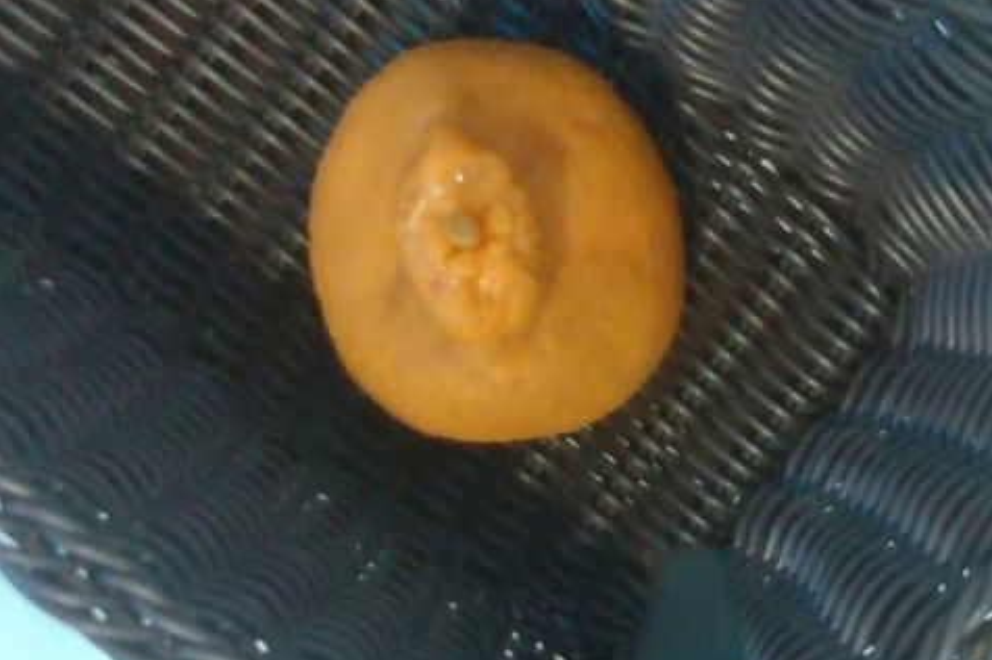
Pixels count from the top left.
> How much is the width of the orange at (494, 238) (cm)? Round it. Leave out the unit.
10
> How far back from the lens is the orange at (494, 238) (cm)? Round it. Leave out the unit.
24
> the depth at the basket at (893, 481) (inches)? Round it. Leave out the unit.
11
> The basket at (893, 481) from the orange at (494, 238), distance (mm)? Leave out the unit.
118
